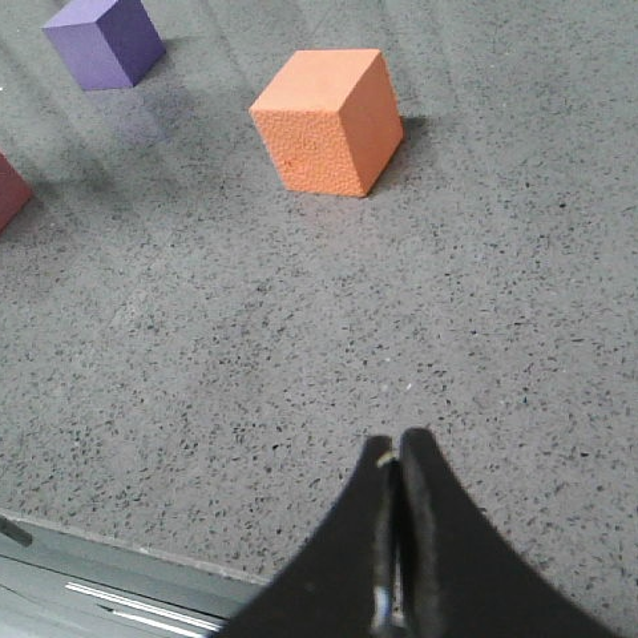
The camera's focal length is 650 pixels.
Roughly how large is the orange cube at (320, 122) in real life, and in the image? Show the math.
Real size ≈ 8.9 cm
Edge pixels: (255, 122), (400, 122)
Size in pixels = 400 - 255 = 145 px
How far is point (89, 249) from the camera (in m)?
0.42
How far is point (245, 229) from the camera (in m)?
0.40
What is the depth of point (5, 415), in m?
0.34
